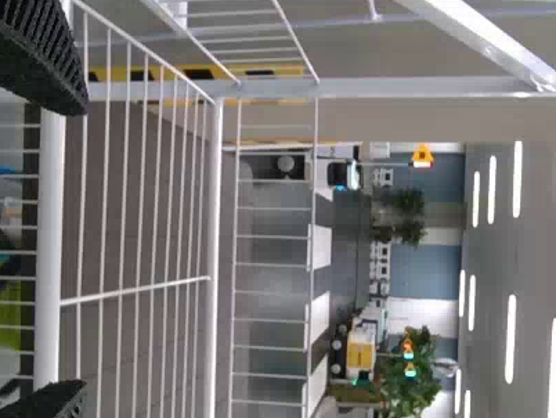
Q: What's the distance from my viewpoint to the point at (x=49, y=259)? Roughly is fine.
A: 28cm
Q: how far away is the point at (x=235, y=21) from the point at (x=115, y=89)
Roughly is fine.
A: 113cm
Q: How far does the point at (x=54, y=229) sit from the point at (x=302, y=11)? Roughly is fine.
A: 143cm
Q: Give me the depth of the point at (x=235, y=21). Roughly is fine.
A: 161cm
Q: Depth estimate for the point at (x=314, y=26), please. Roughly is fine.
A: 157cm
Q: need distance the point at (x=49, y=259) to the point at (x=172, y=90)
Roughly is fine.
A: 30cm
